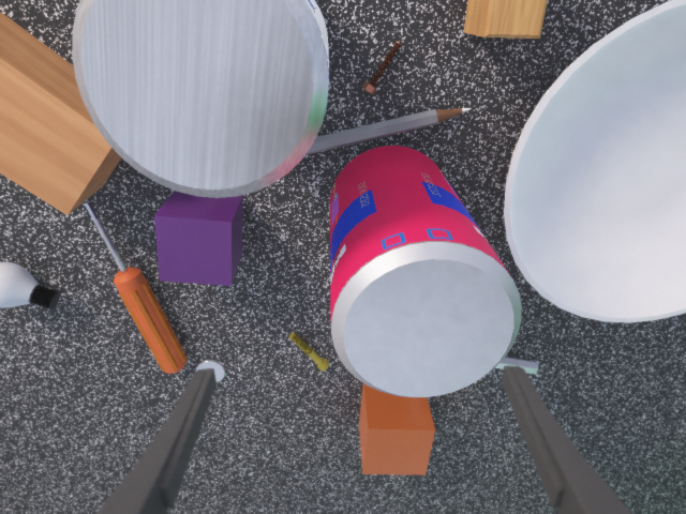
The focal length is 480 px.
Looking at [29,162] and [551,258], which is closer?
[29,162]

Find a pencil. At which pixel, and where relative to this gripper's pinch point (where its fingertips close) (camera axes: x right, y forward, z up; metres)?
(383, 129), offset (0.017, 0.139, 0.091)

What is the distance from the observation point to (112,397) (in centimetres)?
33.3

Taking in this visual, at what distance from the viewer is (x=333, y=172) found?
26.1 centimetres

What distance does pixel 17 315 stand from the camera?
0.980 feet

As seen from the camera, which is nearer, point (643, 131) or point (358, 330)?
point (358, 330)

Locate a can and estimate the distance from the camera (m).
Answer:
(414,280), 0.152 m

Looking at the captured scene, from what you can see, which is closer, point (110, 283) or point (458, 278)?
point (458, 278)

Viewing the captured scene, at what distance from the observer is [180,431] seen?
0.288ft

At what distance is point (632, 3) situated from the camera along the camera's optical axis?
226 mm

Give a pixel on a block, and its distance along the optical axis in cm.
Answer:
[47,124], 20.6 cm

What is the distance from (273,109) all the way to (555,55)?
6.93 inches

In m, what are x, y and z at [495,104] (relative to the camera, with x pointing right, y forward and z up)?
(0.079, 0.246, 0.079)

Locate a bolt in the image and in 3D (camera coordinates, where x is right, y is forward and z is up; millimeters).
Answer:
[381,70], at (18, 232, 91)

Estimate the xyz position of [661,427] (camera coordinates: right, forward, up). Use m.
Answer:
(0.242, 0.364, -0.130)

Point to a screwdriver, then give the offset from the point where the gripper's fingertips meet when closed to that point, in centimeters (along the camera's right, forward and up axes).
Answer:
(144,308), offset (-12.0, 17.5, -0.5)

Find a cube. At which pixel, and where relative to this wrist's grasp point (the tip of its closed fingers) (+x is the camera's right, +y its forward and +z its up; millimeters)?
(199, 239), offset (-74, 133, 34)

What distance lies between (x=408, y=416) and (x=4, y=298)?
0.246 metres

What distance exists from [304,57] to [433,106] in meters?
0.140

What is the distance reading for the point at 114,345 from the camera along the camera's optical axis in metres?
0.312

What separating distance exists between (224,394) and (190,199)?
15.1 centimetres

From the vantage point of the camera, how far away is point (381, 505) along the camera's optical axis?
0.398 metres

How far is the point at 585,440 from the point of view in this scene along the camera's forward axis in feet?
1.207
